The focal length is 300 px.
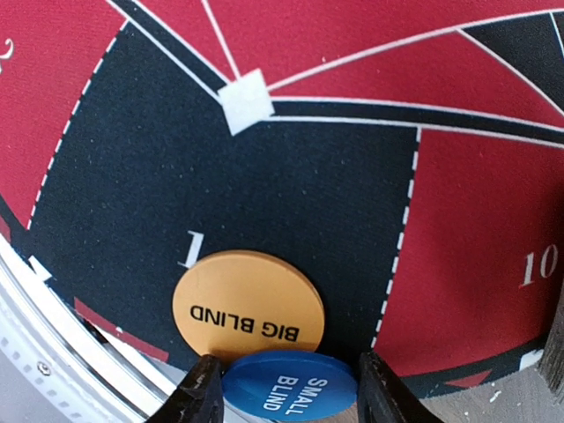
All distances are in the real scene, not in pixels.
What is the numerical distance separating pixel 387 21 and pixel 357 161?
3.8cm

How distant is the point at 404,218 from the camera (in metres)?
0.078

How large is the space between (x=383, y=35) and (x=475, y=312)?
9.2 cm

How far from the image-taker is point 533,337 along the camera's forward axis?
8.9cm

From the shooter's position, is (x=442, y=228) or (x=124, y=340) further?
(x=124, y=340)

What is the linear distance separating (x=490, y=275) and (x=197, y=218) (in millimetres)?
94

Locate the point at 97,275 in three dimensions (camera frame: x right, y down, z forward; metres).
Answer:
(-0.067, 0.024, 0.091)

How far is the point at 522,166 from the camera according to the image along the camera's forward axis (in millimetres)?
70

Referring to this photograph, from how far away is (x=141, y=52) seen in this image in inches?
2.71

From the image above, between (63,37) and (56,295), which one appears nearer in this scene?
(63,37)

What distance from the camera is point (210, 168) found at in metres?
0.077

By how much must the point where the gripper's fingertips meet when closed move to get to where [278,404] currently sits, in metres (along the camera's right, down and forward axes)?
(-0.004, 0.016, 0.000)

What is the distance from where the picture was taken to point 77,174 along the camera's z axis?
0.081m

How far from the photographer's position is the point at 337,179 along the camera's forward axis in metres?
0.076

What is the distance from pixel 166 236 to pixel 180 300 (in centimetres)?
2.1

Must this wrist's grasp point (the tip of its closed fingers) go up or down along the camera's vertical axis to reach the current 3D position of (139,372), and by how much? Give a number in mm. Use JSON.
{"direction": "down", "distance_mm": 18}

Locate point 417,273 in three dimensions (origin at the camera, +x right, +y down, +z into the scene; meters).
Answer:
(0.039, 0.019, 0.082)

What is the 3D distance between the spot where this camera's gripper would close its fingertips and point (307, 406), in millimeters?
18

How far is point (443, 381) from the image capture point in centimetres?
9.6

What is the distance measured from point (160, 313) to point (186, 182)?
4.8 cm

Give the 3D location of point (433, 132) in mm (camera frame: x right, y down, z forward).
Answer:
(39, -20, 70)

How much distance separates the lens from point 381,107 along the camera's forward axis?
0.070m

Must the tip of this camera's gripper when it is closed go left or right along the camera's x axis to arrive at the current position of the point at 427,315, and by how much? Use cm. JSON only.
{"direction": "right", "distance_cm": 4.5}
